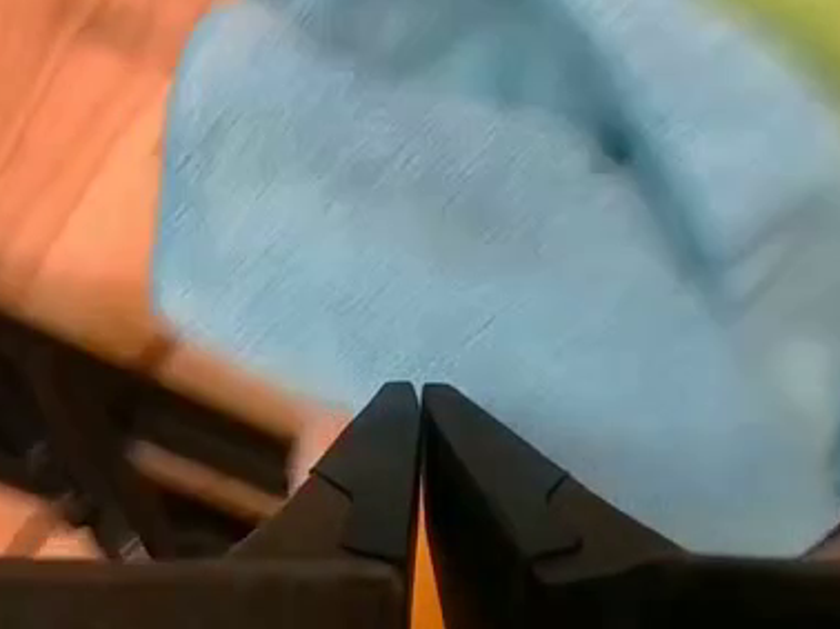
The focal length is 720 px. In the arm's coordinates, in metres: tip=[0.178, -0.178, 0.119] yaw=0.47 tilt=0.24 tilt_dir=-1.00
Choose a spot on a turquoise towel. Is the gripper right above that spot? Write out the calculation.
Turquoise towel: at (523, 196)
Spot straight below the gripper: (401, 257)
Offset right in the picture ≈ 0.026 m
Offset up in the picture ≈ 0.009 m
Picture right, in the arm's axes = (cos(yaw), sin(yaw)) = (cos(0.47), sin(0.47)) = (0.892, 0.453)
Picture up, in the arm's axes = (-sin(yaw), cos(yaw)) = (-0.453, 0.892)
Move = offset right × picture right + offset up × picture up = 0.026 × (0.892, 0.453) + 0.009 × (-0.453, 0.892) = (0.019, 0.020) m
Target = tip + move = (0.178, -0.178) + (0.019, 0.020) = (0.197, -0.158) m
Distance to move = √(0.019² + 0.020²) = 0.028 m
Lined up (within 0.02 m)? 0.028 ≥ 0.02, so no
